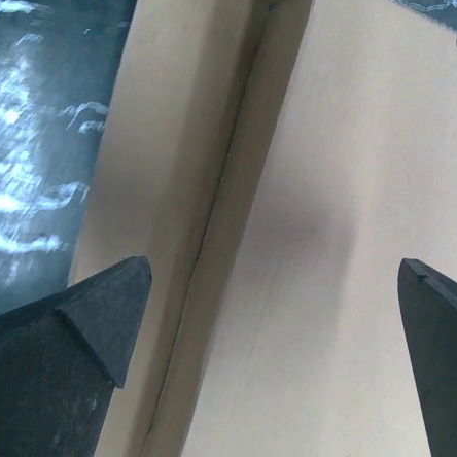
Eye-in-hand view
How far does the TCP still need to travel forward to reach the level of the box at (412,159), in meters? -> 0.049 meters from the fingertips.
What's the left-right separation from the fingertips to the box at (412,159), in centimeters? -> Approximately 5.6 centimeters to the right.
